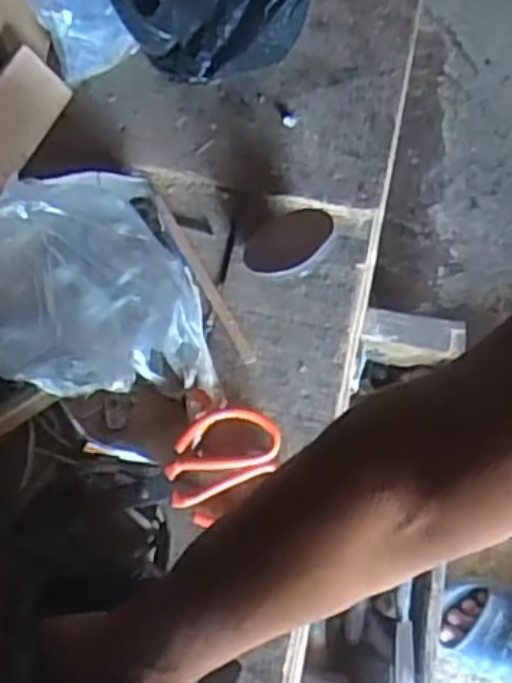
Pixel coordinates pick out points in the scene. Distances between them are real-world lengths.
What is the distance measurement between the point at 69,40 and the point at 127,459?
374 millimetres

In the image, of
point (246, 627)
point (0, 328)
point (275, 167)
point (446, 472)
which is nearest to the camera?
point (446, 472)

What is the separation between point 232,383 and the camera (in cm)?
72.1

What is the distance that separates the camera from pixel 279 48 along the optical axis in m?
0.74

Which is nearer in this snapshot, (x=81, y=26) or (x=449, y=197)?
(x=81, y=26)

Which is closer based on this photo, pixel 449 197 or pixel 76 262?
pixel 76 262

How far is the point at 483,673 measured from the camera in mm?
1097

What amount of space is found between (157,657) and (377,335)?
61.2 cm

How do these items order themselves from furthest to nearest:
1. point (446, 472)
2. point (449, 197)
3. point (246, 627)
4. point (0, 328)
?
1. point (449, 197)
2. point (0, 328)
3. point (246, 627)
4. point (446, 472)

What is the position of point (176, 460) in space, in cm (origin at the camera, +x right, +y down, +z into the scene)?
(-6.5, 9.8, 66.1)

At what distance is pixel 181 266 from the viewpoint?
697 mm

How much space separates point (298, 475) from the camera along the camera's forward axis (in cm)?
38.9

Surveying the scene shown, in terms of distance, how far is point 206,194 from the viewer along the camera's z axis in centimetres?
77.0

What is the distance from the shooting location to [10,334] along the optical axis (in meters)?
0.60

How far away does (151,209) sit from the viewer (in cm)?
75.0

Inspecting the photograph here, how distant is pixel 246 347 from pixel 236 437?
8.7 centimetres

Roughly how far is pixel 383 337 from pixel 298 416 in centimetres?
32.0

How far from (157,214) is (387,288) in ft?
1.85

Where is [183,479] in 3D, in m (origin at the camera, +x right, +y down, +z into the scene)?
(-0.060, 0.113, 0.664)

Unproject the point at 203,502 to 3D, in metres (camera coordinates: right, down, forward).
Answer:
(-0.043, 0.132, 0.662)

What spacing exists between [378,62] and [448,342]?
0.34m

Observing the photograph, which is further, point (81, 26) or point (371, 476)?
point (81, 26)

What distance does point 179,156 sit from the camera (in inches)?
30.88
